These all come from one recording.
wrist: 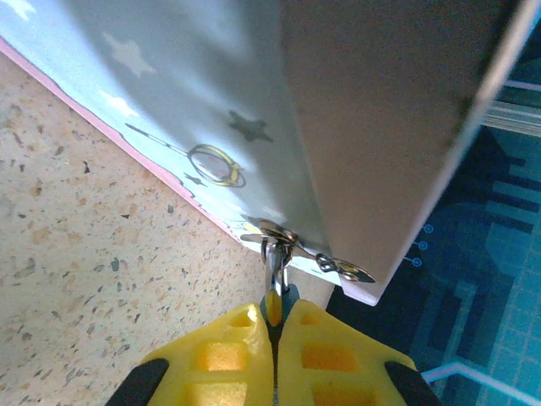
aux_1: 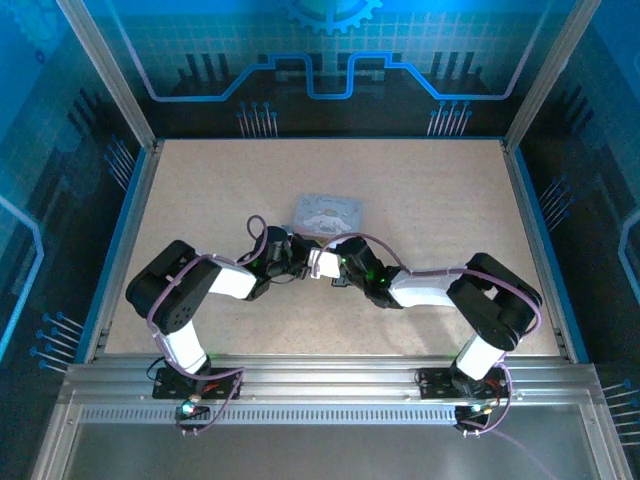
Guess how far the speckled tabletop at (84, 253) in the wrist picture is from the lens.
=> About 3.6 inches.
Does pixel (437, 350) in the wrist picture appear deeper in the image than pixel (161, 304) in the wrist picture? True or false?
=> true
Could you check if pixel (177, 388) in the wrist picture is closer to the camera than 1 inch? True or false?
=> false
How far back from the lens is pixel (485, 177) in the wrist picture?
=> Maybe 26.3 inches.
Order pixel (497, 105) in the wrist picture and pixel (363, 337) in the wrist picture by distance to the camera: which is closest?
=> I'd say pixel (363, 337) in the wrist picture.
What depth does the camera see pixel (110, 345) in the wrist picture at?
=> 4.4 inches.
